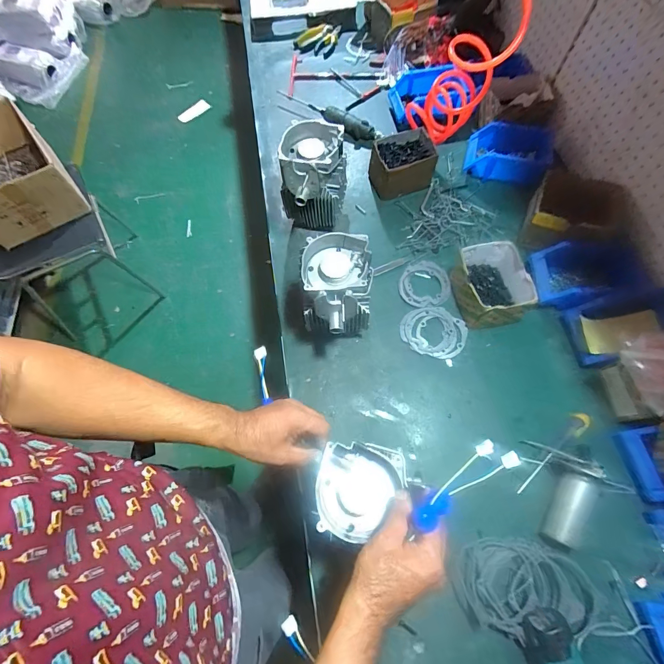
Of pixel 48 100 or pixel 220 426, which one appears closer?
pixel 220 426

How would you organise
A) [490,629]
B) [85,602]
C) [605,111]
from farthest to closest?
[605,111] > [490,629] > [85,602]

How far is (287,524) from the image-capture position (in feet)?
3.948

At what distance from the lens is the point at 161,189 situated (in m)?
1.912

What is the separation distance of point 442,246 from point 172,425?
0.680m

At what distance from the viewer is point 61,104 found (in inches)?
80.79

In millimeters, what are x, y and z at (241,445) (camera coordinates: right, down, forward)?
(-113, 142, 447)

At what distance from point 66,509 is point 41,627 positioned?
66 millimetres

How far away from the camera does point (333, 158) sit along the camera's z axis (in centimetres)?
69.6

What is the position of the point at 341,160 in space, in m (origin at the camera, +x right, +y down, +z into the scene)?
(0.020, -0.350, 0.734)

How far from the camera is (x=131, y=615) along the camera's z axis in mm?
222

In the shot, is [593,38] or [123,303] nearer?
[593,38]

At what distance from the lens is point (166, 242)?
1746 mm

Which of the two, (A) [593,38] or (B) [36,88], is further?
(B) [36,88]

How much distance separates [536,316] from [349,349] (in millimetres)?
402

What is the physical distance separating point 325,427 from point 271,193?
686 millimetres

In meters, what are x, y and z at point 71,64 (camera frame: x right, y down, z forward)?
(-1.491, -1.530, 2.050)

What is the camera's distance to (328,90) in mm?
1086

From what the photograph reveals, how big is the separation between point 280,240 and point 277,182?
18.0 cm

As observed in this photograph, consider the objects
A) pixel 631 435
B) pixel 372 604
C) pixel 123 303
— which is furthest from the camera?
pixel 123 303

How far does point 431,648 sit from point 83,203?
1492mm

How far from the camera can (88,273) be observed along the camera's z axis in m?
1.618

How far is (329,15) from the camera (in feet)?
3.711
